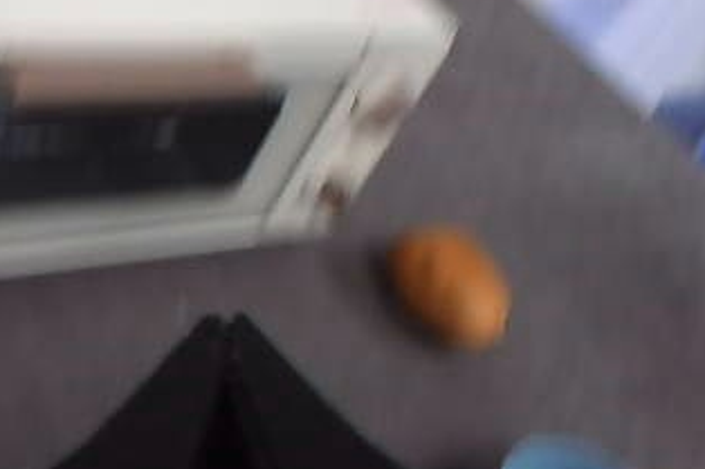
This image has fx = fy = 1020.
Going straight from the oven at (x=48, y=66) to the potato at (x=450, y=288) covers 13.2 in.
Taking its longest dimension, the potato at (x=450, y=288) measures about 3.7 in.
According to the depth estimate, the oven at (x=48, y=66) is 17.8 in from the camera.
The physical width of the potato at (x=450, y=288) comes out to 2.6 in.
